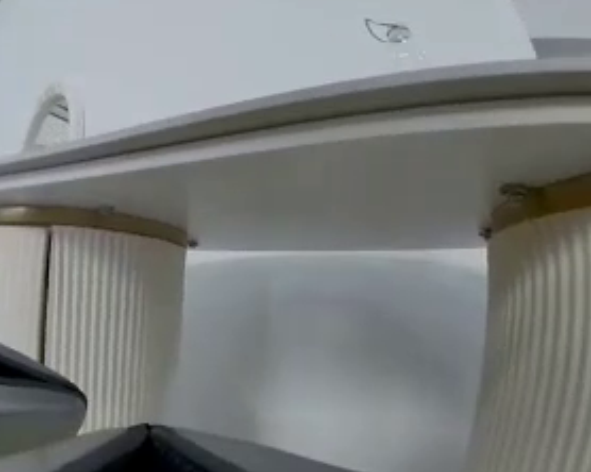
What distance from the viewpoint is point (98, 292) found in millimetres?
319

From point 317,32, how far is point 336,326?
2.294ft

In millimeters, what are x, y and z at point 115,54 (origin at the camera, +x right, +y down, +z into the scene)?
(-651, -773, 1082)

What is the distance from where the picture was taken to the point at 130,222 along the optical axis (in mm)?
360

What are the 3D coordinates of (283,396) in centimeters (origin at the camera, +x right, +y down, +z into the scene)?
(-0.7, 35.9, 69.9)

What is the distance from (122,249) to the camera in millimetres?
348

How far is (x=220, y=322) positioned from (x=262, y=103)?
2.182 feet

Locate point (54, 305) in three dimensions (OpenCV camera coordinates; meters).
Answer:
(-0.262, 0.076, 0.280)

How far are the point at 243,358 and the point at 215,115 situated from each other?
25.69 inches

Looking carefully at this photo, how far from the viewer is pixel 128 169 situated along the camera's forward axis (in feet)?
0.76

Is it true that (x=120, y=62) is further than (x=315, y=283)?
Yes

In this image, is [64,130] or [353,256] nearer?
[353,256]

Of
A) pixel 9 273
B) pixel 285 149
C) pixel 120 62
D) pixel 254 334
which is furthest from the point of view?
pixel 120 62

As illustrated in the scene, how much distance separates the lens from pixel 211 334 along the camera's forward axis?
77.5 cm

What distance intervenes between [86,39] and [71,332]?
1.57m

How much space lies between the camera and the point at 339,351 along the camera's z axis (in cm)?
69.4

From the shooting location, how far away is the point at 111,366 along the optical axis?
0.32m

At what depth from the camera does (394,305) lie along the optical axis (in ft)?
2.25

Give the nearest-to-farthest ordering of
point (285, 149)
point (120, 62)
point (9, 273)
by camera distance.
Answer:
point (285, 149) < point (9, 273) < point (120, 62)

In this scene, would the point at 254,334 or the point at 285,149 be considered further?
the point at 254,334

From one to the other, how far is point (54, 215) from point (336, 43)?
754mm

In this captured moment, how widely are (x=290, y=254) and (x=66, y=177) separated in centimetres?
57.4

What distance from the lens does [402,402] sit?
63.9 centimetres
